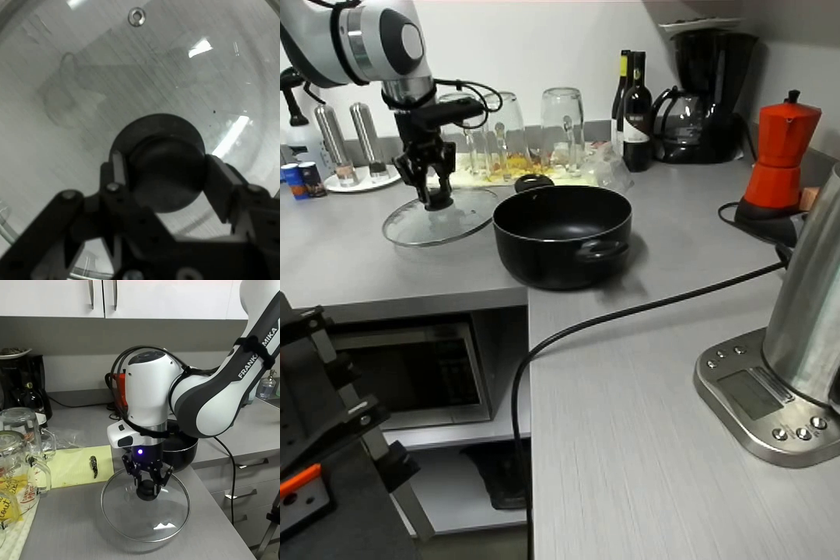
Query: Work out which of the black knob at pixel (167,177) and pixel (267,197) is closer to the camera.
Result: pixel (267,197)
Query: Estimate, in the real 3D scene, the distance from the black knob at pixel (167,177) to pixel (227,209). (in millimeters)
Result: 34
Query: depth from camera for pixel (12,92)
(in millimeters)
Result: 232
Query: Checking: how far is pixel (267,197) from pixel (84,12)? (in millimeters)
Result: 182
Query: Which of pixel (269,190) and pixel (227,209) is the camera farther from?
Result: pixel (269,190)
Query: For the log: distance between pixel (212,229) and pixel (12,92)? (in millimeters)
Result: 227
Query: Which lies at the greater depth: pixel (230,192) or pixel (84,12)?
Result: pixel (84,12)
